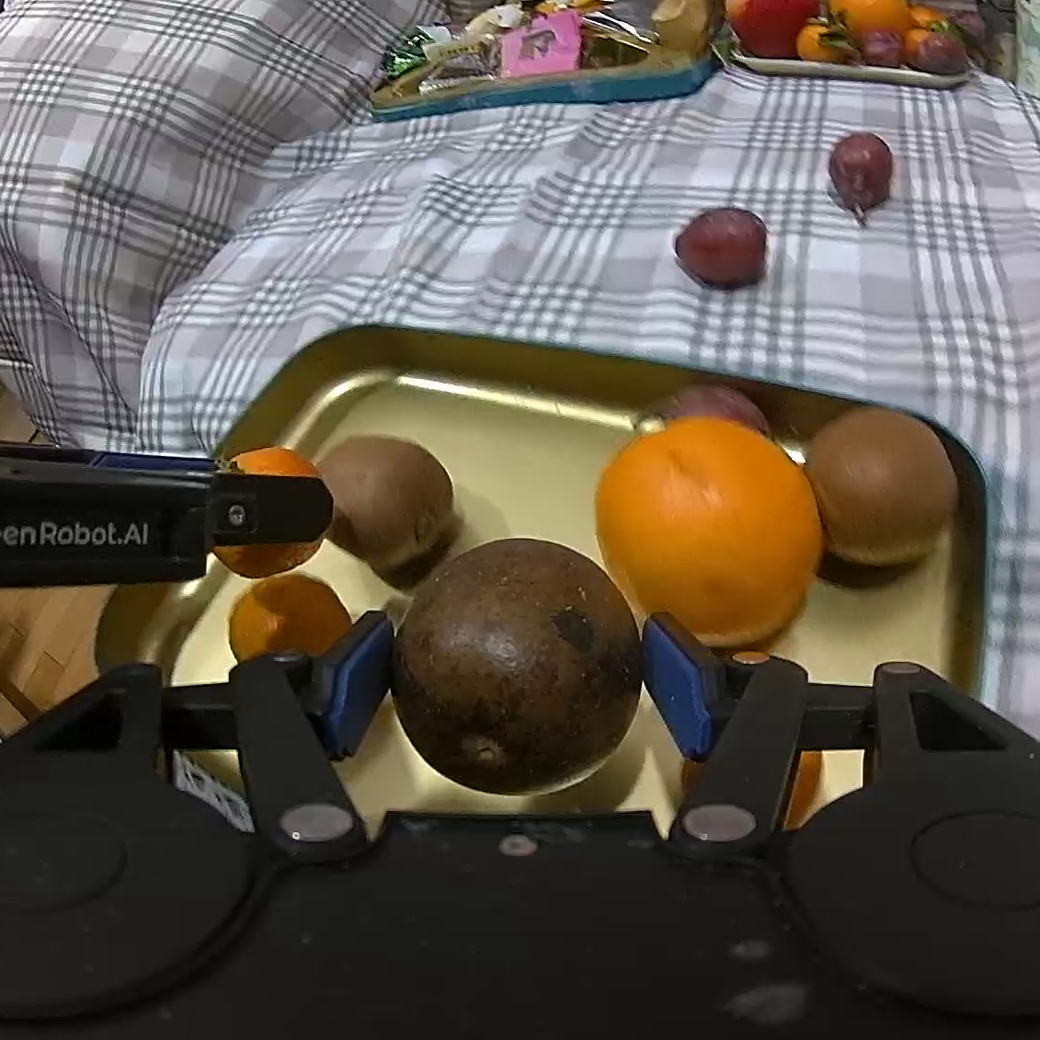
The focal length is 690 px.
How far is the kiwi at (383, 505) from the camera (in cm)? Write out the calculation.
Actual size ≈ 4.8 cm
Opposite edges: (348, 553), (426, 449)
Size in the image = sqrt((426 - 348)^2 + (553 - 449)^2) = 130 px
Distance from the camera = focal length * actual size / size in the image = 690 * 4.8 / 130 = 25.5 cm
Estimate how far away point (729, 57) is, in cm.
45.7
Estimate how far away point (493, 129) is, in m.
0.489
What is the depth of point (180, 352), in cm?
41.4
